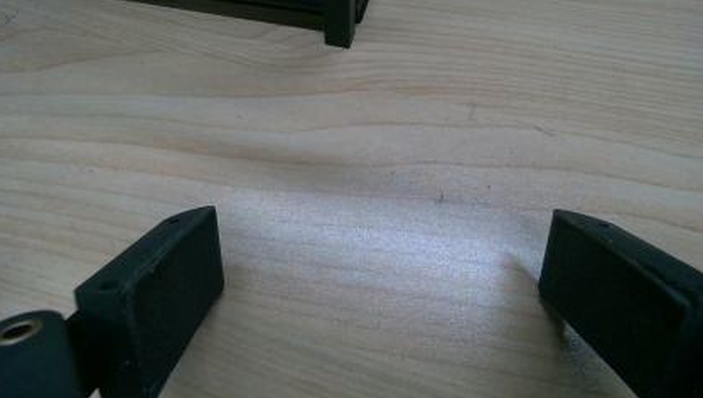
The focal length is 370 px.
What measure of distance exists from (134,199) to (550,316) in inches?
3.52

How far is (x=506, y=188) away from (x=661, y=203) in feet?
0.110

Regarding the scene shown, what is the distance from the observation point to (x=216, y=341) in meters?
0.063

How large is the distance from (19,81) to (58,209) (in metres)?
0.044

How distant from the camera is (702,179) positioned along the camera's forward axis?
8.3 centimetres

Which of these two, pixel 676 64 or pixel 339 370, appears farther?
pixel 676 64

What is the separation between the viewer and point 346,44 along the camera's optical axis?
101 mm

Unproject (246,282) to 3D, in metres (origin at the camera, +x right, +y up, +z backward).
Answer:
(-0.021, -0.017, -0.072)

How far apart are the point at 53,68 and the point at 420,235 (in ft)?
0.350

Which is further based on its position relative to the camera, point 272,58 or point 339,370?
point 272,58

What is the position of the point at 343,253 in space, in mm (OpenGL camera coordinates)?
(-2, -11, -75)

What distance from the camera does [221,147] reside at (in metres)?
0.086

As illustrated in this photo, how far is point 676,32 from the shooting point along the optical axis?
0.344ft

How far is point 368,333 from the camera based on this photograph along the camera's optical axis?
0.069 metres

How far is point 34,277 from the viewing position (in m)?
0.071

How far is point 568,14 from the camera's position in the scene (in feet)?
0.355

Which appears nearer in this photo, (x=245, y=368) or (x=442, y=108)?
(x=245, y=368)

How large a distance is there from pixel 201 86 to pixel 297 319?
0.065m

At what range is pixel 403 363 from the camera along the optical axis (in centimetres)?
6.6

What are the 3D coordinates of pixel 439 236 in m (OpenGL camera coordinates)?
(0.018, -0.008, -0.077)
